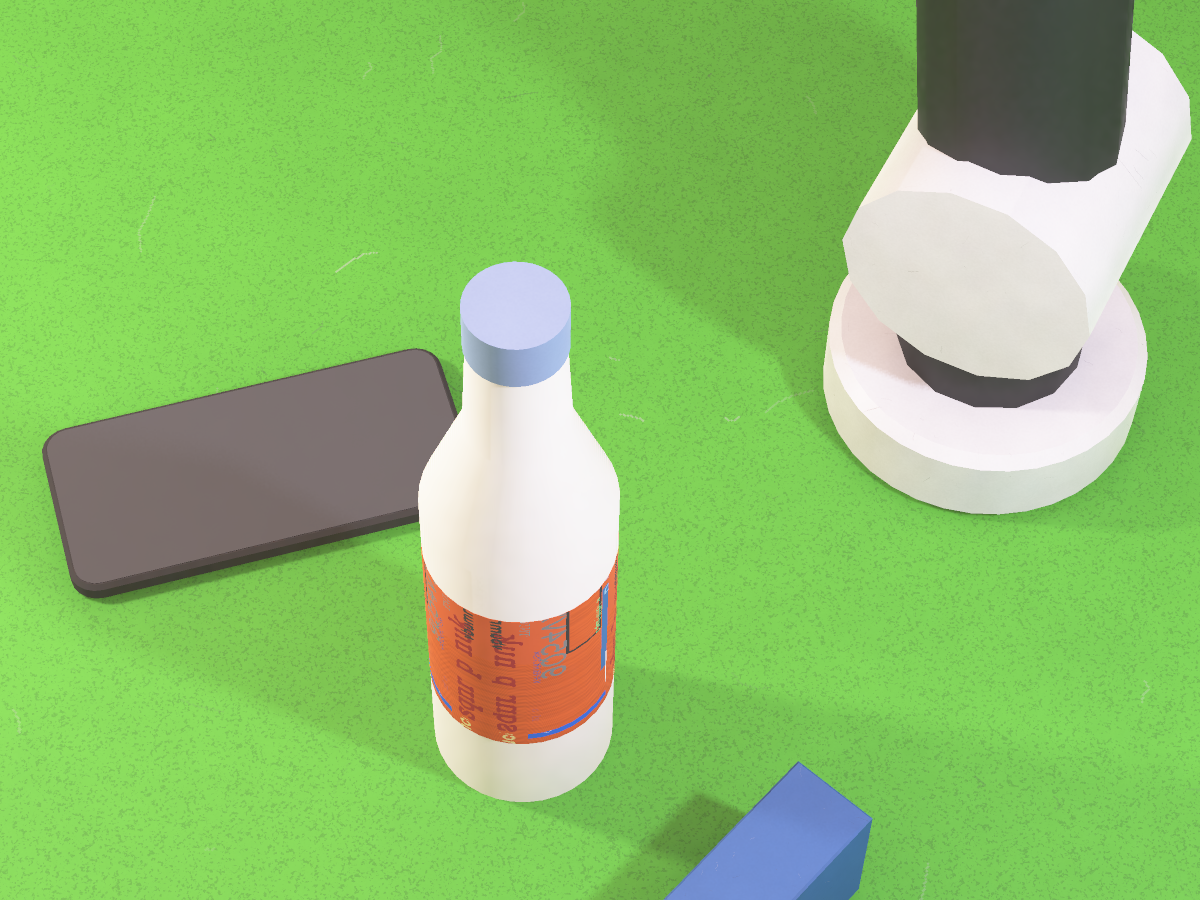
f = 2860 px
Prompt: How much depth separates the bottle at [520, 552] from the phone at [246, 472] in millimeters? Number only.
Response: 183

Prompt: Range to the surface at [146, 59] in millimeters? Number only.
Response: 1131

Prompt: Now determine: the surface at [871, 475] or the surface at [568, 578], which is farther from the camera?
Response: surface at [871, 475]

